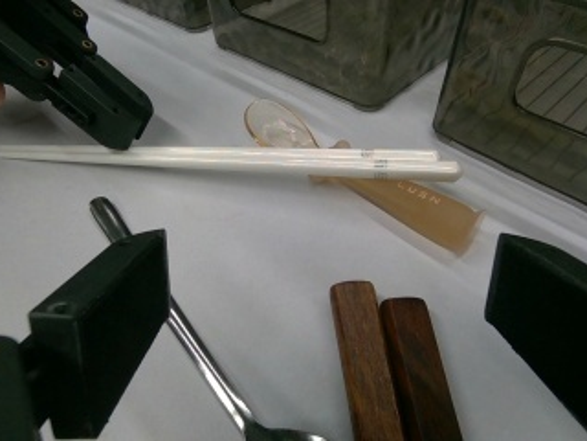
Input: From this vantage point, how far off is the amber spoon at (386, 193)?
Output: Close to 175 mm.
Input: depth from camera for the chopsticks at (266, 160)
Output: I'd say 184 mm.
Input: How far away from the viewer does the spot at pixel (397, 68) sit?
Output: It's about 223 mm away.
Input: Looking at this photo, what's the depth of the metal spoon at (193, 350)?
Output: I'd say 142 mm.
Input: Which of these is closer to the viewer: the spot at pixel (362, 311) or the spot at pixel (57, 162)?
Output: The spot at pixel (362, 311) is closer to the camera.
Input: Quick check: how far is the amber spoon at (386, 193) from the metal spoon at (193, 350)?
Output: Roughly 102 mm.
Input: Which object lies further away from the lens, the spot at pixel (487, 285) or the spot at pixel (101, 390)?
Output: It would be the spot at pixel (487, 285).
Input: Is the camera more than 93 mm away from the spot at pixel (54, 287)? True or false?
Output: True
